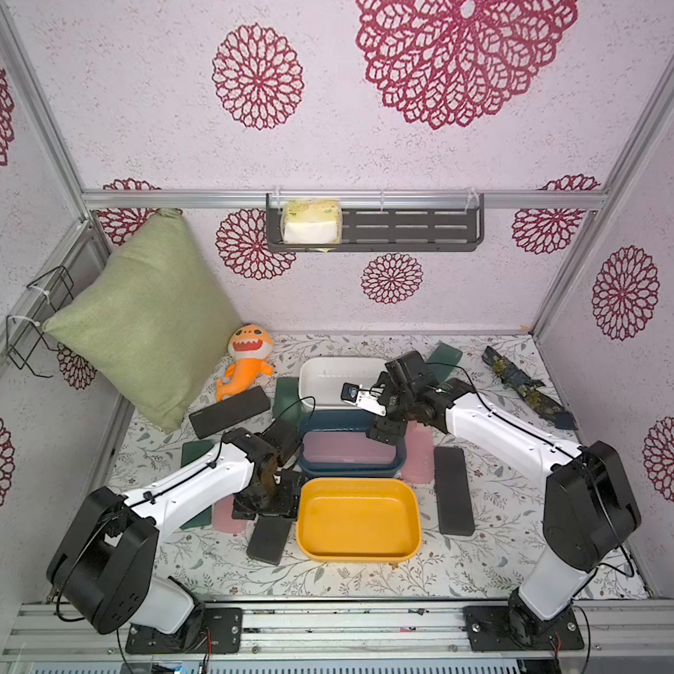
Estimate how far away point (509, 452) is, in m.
0.55
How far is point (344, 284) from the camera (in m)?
1.17
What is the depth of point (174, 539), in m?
0.86
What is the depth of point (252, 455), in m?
0.60
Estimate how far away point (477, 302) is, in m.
1.22
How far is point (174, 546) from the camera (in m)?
0.85
